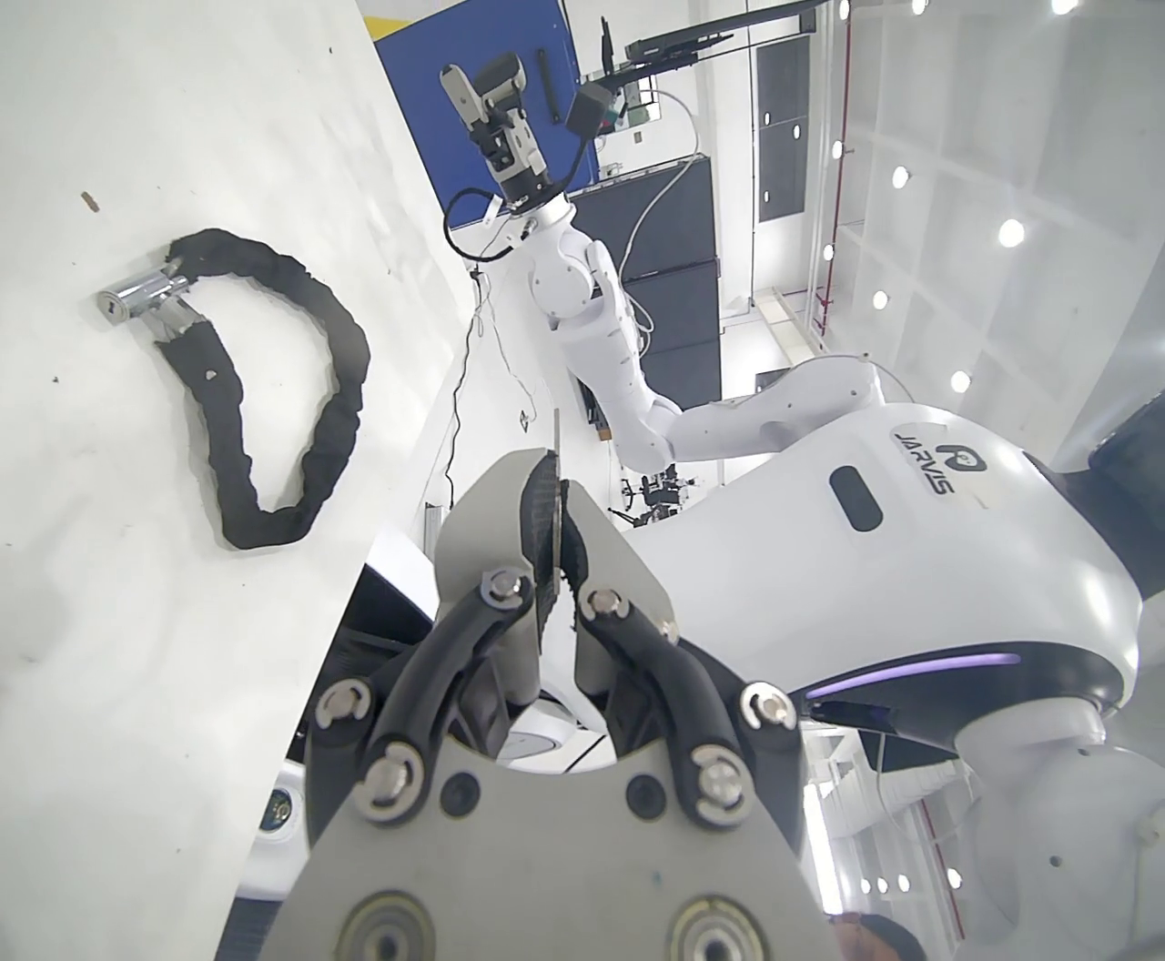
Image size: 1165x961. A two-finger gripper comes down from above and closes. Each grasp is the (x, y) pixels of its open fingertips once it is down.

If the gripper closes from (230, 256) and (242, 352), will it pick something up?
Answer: No

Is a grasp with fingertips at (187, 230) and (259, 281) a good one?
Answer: No

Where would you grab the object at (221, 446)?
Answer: [[299, 430], [333, 498]]

